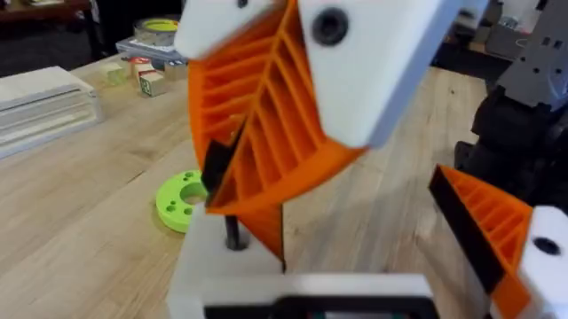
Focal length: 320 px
In camera coordinates, point 249,64 has a depth of 135 mm.
In camera coordinates, point 295,108 has a depth of 124 mm.
In camera coordinates, point 457,229 has a depth of 177 mm.
In camera coordinates, point 100,229 has a depth of 338 mm.
In camera coordinates, point 128,243 has a depth of 329 mm.
In camera coordinates, point 478,157 has a depth of 434 mm.
